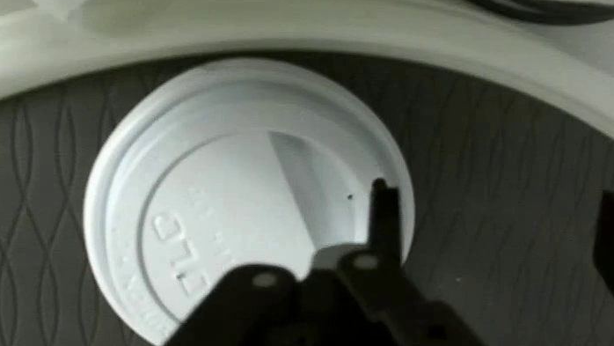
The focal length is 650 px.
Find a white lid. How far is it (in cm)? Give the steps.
Location: (242, 160)
Endpoints: (85, 242), (384, 128)
Apparent size = sqrt((384 - 85)^2 + (242 - 128)^2) = 320 px
Physical size ≈ 8.5 cm
Distance from the camera = focal length * physical size / apparent size = 650 * 8.5 / 320 = 17.3 cm
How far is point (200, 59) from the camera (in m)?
0.174
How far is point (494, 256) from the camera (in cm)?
21.1
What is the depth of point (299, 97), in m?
0.171
